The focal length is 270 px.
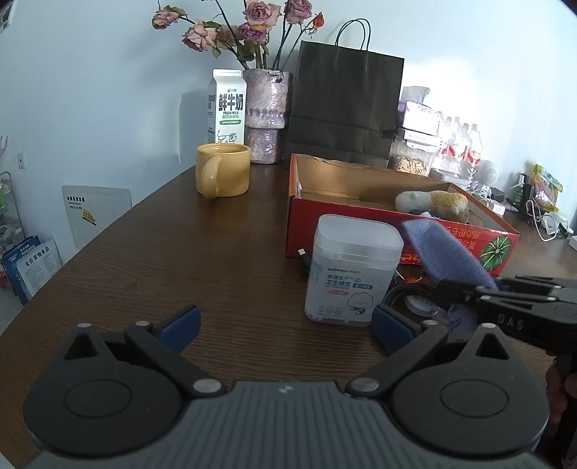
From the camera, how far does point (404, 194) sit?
1.411 feet

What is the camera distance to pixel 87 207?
2.948 feet

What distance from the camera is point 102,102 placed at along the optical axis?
2.280ft

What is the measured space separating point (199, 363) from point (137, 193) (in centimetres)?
87.0

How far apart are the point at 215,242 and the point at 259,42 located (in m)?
0.46

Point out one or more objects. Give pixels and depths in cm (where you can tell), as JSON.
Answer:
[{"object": "cloth", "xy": [444, 256], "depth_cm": 21.9}, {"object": "yellow mug", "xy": [221, 170], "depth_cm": 40.7}, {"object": "clear plastic cotton-swab jar", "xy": [354, 274]}]

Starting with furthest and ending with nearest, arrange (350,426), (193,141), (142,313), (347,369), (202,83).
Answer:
(193,141) → (202,83) → (142,313) → (347,369) → (350,426)

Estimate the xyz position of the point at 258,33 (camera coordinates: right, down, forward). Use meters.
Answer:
(-0.058, -0.429, 0.435)

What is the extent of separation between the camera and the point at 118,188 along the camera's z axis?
0.85 m

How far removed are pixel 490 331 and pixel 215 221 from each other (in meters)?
0.34

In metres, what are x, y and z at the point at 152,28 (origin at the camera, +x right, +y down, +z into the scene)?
(-0.426, -0.672, 0.569)

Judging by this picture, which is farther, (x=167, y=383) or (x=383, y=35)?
(x=383, y=35)

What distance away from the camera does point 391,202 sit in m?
0.49

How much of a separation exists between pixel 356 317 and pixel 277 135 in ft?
1.78

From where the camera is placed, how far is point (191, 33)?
402 mm

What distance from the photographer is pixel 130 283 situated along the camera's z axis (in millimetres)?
234

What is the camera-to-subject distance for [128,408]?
0.144 ft

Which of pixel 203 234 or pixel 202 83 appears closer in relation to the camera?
pixel 203 234
